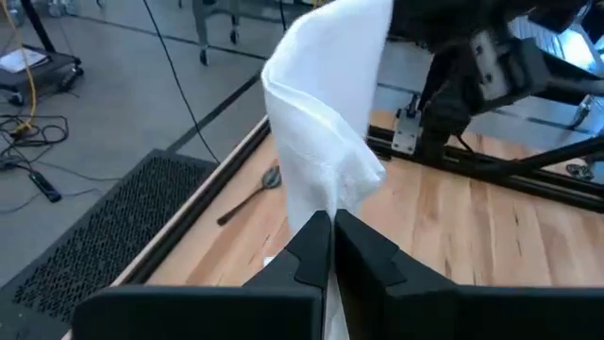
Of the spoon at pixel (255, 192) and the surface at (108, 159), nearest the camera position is the spoon at pixel (255, 192).
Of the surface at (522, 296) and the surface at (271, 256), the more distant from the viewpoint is the surface at (271, 256).
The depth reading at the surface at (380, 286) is 0.060 m.
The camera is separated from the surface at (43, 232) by 1.420 m.
